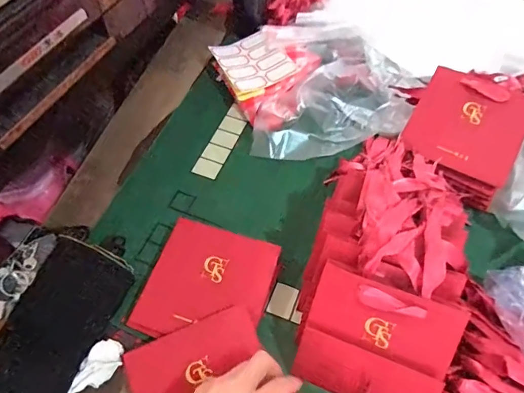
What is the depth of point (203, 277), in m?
0.458
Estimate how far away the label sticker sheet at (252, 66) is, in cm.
66.3
